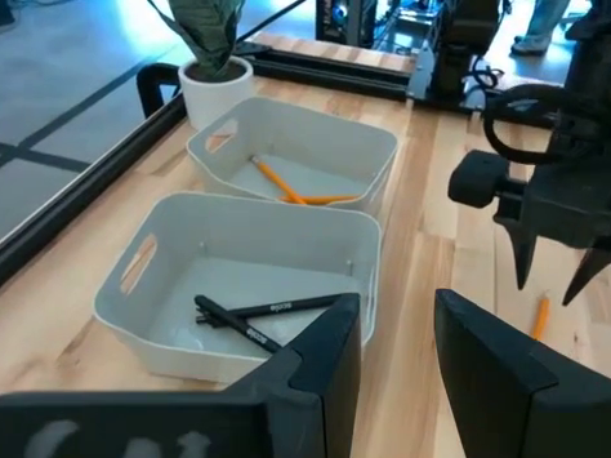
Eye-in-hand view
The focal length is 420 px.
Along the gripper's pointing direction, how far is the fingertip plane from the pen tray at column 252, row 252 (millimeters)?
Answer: 281 millimeters.
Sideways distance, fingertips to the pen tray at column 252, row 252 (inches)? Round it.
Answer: Left 4 inches.
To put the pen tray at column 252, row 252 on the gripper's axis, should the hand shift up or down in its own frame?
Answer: Down.
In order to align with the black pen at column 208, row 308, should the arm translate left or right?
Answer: Left.
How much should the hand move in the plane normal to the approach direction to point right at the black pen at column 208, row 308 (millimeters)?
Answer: Left 138 millimeters and down 124 millimeters.
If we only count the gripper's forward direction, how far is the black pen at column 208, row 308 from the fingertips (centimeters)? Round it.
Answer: 22 centimeters.
